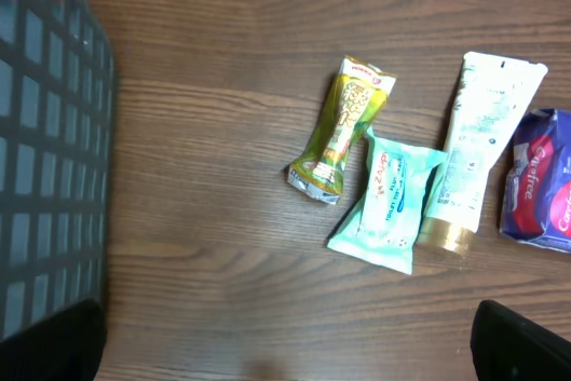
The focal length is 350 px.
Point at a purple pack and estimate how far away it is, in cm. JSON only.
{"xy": [565, 195], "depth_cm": 30.4}
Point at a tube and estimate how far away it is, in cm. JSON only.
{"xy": [500, 80], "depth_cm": 35.1}
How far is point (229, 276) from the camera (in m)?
0.345
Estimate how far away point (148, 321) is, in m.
0.338
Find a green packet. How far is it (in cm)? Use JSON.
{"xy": [375, 236], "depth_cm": 32.7}
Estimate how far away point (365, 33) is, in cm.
36.6
